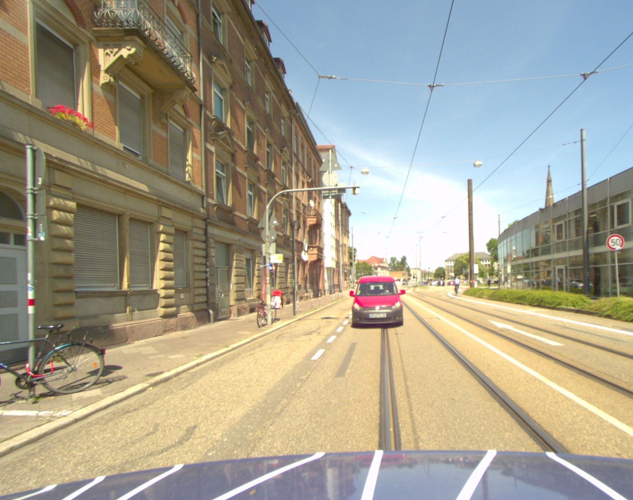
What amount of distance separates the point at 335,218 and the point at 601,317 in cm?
3561

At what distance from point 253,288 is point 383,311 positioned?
9.25 metres

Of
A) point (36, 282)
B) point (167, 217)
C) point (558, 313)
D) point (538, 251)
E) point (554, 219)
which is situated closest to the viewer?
point (36, 282)

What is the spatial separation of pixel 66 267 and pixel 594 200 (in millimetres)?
24471

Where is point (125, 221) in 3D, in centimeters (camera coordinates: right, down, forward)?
(-488, -68, 1012)

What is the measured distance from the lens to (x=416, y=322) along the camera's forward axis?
12.6 metres

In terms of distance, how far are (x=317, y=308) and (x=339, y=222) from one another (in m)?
33.4

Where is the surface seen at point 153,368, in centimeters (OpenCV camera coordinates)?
(-319, 243, 727)

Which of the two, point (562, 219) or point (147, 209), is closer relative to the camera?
point (147, 209)

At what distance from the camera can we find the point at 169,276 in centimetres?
1144

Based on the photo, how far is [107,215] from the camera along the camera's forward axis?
953 cm

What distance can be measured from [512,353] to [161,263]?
33.2 ft

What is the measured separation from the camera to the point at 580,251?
62.8 feet

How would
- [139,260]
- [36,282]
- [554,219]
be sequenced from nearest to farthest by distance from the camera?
[36,282] < [139,260] < [554,219]

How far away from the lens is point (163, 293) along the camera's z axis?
36.6 feet

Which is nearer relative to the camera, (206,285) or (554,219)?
(206,285)

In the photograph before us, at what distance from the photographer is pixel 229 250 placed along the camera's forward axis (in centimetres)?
1609

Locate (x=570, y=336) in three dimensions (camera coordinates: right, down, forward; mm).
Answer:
(6976, 2333, 7866)

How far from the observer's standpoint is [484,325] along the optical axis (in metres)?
10.6

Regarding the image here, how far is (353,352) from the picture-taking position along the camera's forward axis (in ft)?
25.2

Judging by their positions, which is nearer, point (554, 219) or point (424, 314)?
point (424, 314)

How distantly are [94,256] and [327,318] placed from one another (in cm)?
949

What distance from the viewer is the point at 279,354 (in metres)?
8.19
